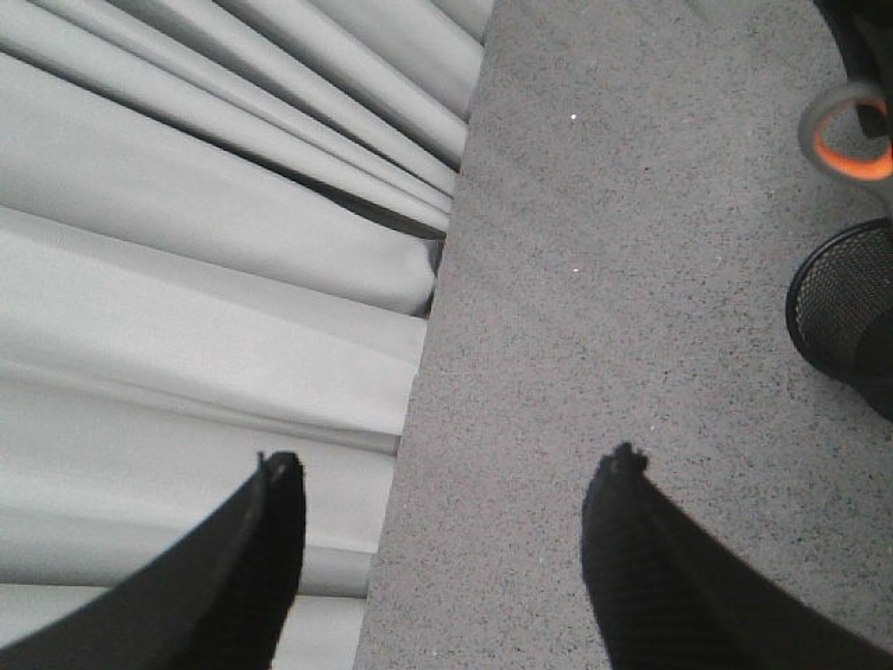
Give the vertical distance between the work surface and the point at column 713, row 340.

around 0 millimeters

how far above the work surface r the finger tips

around 365 millimeters

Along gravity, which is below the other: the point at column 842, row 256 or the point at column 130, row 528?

the point at column 842, row 256

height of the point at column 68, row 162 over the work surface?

around 357 millimeters

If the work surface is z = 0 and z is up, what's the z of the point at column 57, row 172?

around 360 millimeters

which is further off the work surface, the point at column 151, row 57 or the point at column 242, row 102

the point at column 151, row 57

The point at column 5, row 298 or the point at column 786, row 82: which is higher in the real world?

the point at column 5, row 298

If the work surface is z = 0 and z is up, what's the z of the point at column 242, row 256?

around 201 millimeters

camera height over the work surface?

around 450 millimeters

